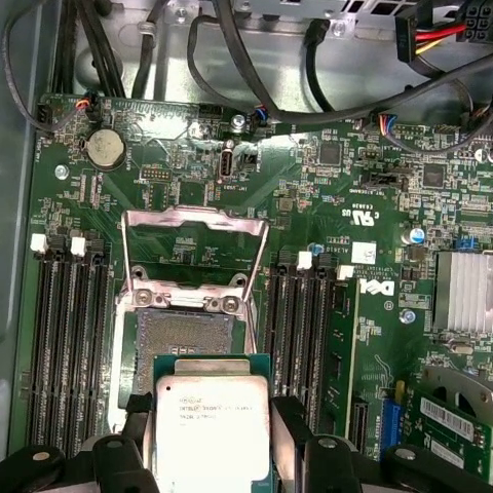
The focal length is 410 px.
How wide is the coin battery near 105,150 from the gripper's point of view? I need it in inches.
0.8in

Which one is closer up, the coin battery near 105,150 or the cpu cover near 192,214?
the cpu cover

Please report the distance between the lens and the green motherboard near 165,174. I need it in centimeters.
22.3cm

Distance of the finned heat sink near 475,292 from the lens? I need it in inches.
8.2in

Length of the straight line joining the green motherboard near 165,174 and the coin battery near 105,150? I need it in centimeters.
3.5cm

